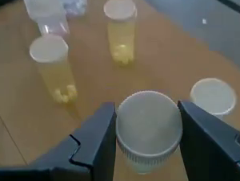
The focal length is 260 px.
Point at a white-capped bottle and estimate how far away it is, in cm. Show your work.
Position in the image: (148, 126)
Endpoints: (130, 95), (166, 158)
Apparent size = sqrt((166 - 130)**2 + (158 - 95)**2) = 73 px
True size ~ 2.7 cm
Depth = focal length * true size / apparent size = 260 * 2.7 / 73 = 9.6 cm
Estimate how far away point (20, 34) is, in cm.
28.6
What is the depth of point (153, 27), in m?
0.29
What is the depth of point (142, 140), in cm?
9.5
